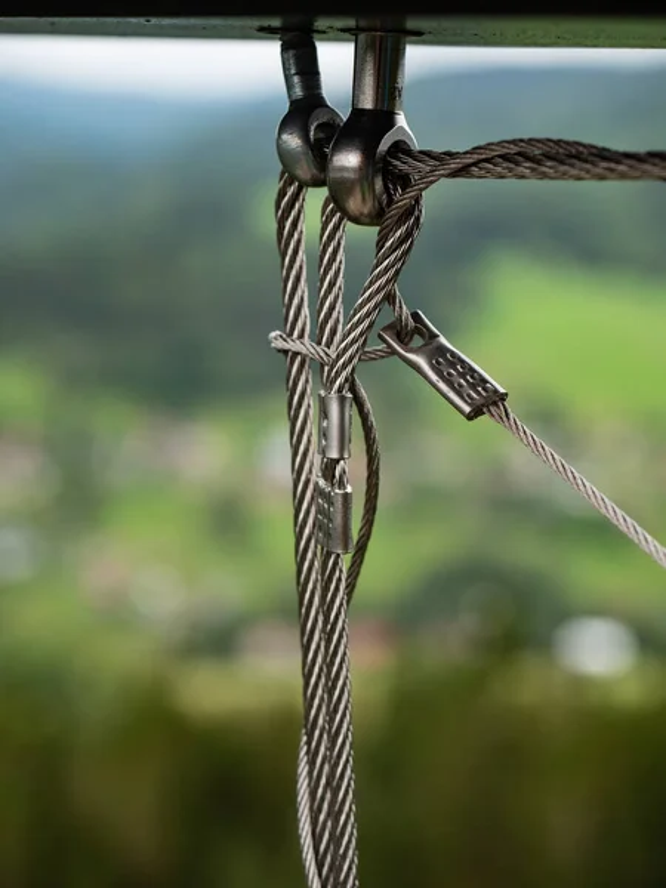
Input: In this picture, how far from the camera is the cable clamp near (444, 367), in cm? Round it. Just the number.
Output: 58
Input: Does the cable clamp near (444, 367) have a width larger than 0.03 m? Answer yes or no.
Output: No
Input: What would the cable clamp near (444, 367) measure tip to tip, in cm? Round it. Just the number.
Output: 4
